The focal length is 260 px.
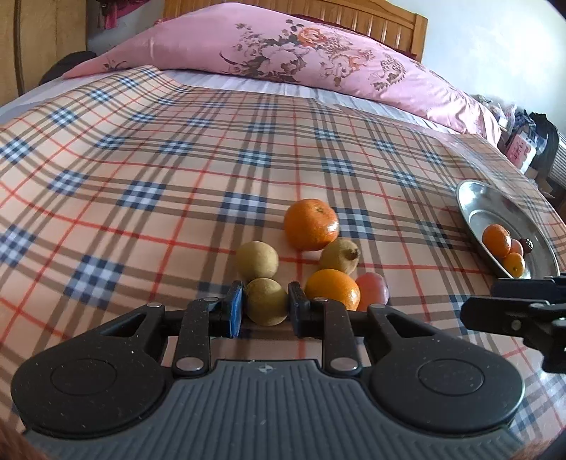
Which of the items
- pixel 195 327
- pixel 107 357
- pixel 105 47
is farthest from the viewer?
pixel 105 47

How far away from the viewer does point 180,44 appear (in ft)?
1.967

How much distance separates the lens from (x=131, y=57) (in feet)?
2.031

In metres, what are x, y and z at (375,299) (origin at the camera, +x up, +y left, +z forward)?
(-0.046, -0.065, 0.147)

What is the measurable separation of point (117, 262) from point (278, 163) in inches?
8.07

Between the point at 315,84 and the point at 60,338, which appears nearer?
the point at 60,338

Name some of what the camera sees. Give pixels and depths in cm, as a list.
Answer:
- small tan longan [266,300]: 13.3 cm
- pink floral pillow [283,49]: 62.3 cm
- plaid cloth [142,170]: 25.6 cm
- large tangerine [311,223]: 18.9 cm
- reddish grape [371,287]: 15.2 cm

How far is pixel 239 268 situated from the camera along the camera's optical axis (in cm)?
16.9

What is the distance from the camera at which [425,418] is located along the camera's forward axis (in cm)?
3.6

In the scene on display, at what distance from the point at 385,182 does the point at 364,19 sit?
1.851 m

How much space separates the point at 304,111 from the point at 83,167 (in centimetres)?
36.2

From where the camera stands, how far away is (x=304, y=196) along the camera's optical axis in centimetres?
25.6

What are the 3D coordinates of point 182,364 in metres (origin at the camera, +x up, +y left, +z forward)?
(-0.037, 0.023, 0.059)

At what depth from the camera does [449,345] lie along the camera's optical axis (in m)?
0.057

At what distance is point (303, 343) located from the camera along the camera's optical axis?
0.471 ft

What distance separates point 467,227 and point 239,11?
82.5 cm

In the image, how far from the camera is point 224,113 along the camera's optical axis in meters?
0.417

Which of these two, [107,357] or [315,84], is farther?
[315,84]
